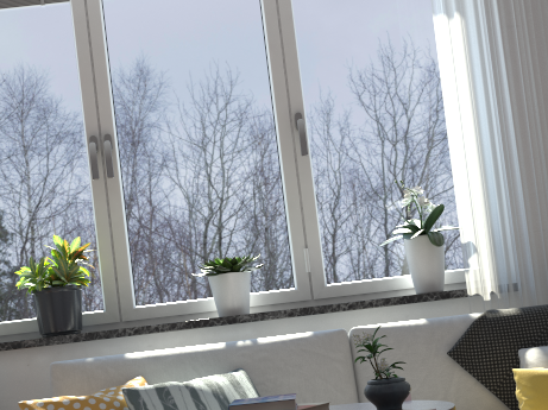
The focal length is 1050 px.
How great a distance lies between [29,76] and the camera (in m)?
4.24

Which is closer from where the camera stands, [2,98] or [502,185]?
[502,185]

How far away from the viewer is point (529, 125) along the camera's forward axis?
13.1 ft

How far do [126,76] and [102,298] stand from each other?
0.90 m

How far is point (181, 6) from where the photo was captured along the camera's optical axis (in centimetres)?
432

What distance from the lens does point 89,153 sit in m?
4.10

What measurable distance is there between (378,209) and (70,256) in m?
1.24

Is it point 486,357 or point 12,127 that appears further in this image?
point 12,127

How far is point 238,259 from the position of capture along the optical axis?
3971mm

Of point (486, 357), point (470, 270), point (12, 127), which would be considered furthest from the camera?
point (12, 127)

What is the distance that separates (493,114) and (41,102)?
1.77 meters

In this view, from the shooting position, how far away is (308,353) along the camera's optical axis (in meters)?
3.56

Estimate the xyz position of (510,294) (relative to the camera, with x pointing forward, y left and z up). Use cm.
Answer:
(393, -87, -33)

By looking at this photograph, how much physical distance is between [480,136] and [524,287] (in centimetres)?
58

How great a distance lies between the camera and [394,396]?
210cm

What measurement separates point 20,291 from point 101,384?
809 millimetres

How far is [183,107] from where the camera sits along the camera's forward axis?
168 inches

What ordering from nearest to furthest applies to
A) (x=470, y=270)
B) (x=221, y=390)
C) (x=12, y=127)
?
(x=221, y=390), (x=470, y=270), (x=12, y=127)

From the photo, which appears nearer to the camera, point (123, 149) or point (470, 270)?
point (470, 270)

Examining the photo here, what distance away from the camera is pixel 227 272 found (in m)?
3.97

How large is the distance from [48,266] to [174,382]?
86 centimetres

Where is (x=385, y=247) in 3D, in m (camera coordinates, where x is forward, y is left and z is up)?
(4.24, -0.45, -0.17)

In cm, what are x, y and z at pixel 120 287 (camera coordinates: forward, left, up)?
(412, 60, -32)
